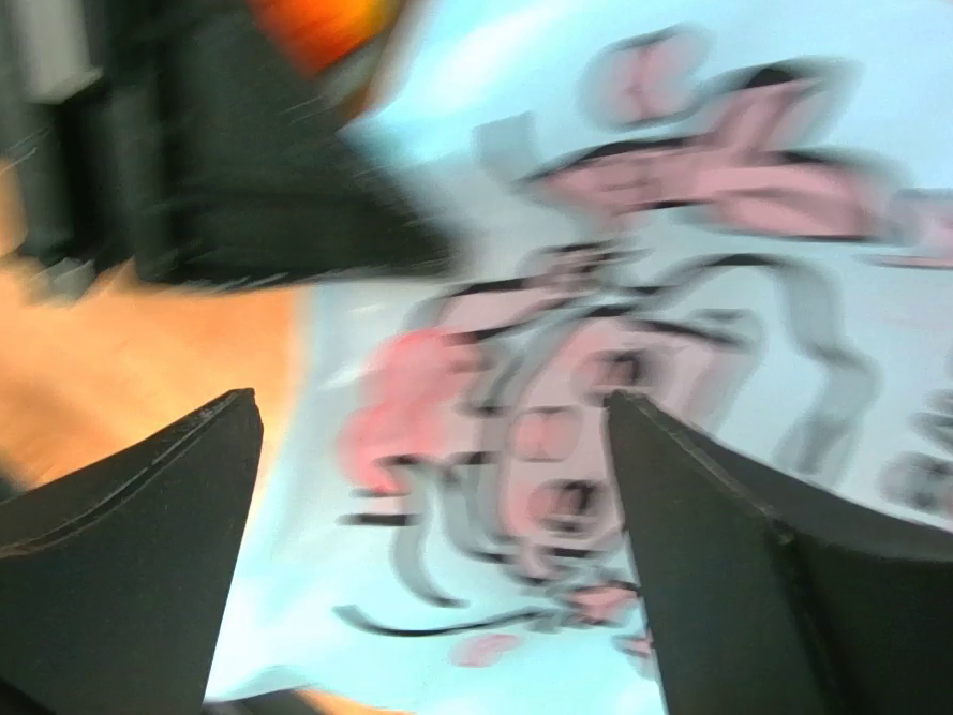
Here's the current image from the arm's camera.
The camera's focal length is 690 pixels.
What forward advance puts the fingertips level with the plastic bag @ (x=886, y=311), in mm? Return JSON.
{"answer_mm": 85}
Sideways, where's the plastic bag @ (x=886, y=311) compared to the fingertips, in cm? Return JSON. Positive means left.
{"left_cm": -16.8}
